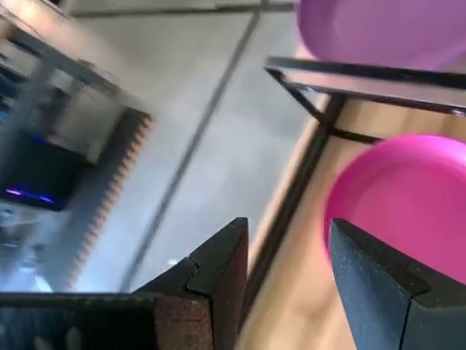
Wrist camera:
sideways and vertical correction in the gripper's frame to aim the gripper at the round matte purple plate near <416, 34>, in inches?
4.5 to the right, 3.1 up
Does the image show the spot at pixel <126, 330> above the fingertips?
no
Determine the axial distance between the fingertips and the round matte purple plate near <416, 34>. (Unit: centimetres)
18.4
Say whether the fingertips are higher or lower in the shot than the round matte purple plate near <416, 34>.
lower
